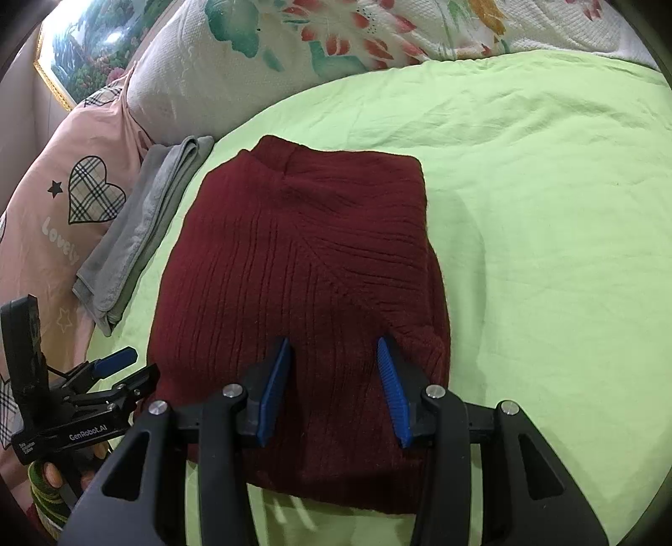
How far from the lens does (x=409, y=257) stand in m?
0.12

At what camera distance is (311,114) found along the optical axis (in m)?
0.33

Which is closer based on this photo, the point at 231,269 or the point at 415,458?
the point at 415,458

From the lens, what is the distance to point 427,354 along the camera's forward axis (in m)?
0.10

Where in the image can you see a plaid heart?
(84, 198)

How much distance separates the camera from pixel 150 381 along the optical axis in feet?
0.46

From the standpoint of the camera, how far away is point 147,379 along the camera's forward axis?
0.14 metres

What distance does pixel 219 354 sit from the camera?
0.12 meters

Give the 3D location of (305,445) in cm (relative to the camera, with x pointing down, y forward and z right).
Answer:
(7.5, 9.8, -1.2)

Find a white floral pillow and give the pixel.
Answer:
(273,55)

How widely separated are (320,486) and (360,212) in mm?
144

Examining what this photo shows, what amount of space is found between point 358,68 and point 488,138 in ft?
0.90

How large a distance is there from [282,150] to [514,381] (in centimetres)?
23.2

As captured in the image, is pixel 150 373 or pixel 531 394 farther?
pixel 150 373

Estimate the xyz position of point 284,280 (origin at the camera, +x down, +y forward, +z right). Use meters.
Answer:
(0.001, 0.128, -0.024)

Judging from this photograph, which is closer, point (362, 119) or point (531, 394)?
point (531, 394)

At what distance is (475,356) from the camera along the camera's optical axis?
116 mm

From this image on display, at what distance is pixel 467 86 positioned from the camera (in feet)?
0.71

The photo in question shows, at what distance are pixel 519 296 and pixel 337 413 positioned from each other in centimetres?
11.3
